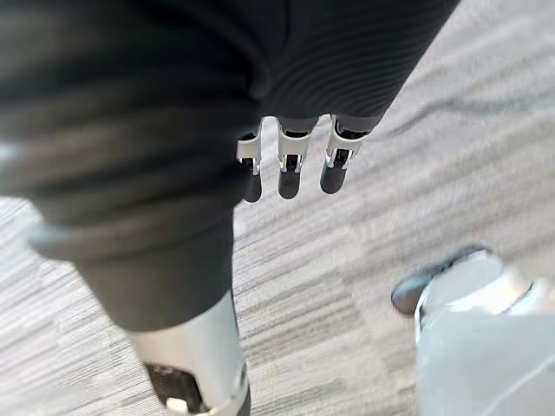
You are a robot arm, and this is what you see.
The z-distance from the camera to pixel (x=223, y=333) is 7 centimetres.
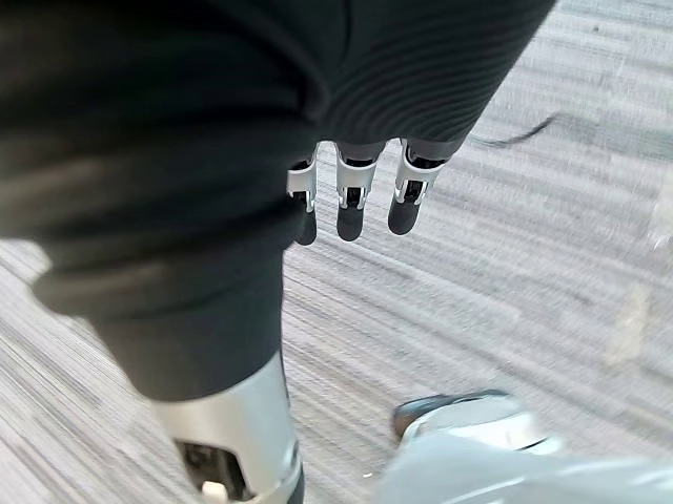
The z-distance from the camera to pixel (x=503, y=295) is 53 centimetres.
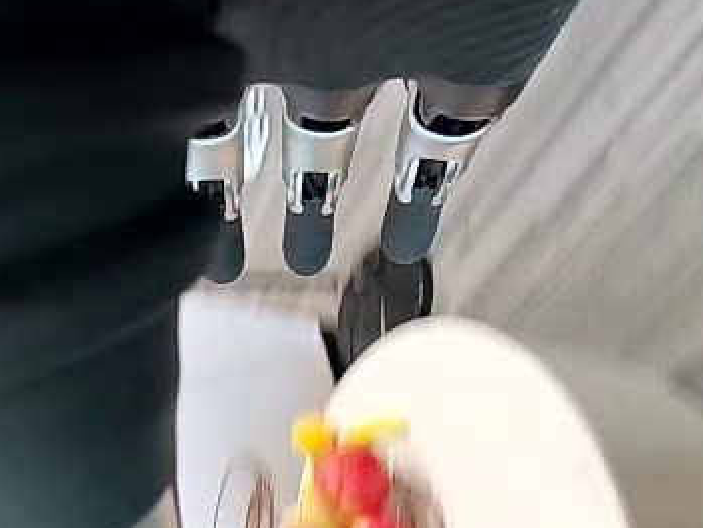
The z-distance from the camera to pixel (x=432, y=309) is 121 centimetres.
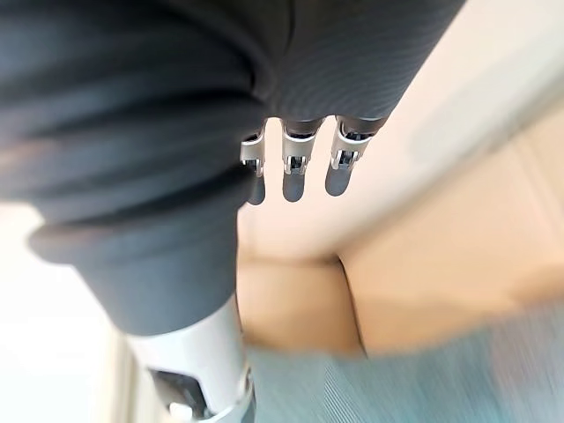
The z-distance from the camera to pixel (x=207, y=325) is 7 centimetres.
